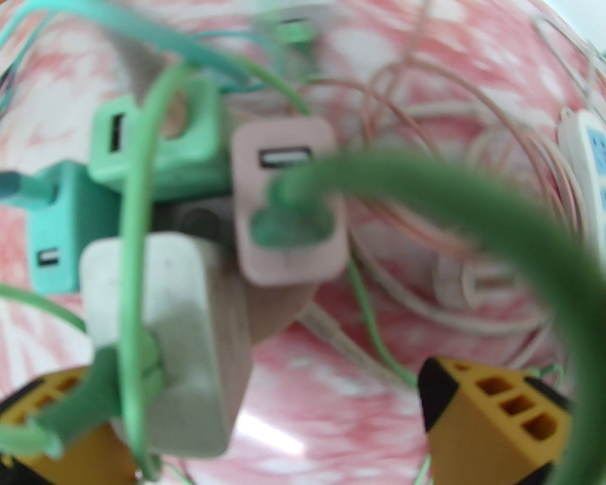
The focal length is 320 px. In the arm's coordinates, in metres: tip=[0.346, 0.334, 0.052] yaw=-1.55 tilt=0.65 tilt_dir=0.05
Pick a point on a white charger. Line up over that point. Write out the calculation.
White charger: at (194, 299)
Going straight down, the gripper lands at: (292, 353)
Offset right in the image ≈ -0.019 m
Offset up in the image ≈ 0.030 m
Image right, in the arm's axes = (cos(yaw), sin(yaw)) = (cos(-1.55), sin(-1.55)) = (0.021, -1.000)
Image up, in the arm's axes = (-sin(yaw), cos(yaw)) = (1.000, 0.021)
Move = offset right × image right + offset up × image up = -0.019 × (0.021, -1.000) + 0.030 × (1.000, 0.021) = (0.030, 0.020) m
New position = tip + move = (0.346, 0.334) + (0.030, 0.020) = (0.376, 0.354) m
Length of the move = √(0.030² + 0.020²) = 0.036 m
Lined up to begin with (within 0.02 m)? 0.036 ≥ 0.02, so no
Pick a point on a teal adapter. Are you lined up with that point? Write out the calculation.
Teal adapter: at (72, 211)
Going straight down, the gripper lands at: (292, 353)
Offset right in the image ≈ -0.062 m
Offset up in the image ≈ 0.052 m
Image right, in the arm's axes = (cos(yaw), sin(yaw)) = (cos(-1.55), sin(-1.55)) = (0.021, -1.000)
Image up, in the arm's axes = (-sin(yaw), cos(yaw)) = (1.000, 0.021)
Move = offset right × image right + offset up × image up = -0.062 × (0.021, -1.000) + 0.052 × (1.000, 0.021) = (0.051, 0.063) m
New position = tip + move = (0.346, 0.334) + (0.051, 0.063) = (0.397, 0.397) m
Length of the move = √(0.051² + 0.063²) = 0.081 m
Lined up (within 0.02 m)? 0.081 ≥ 0.02, so no
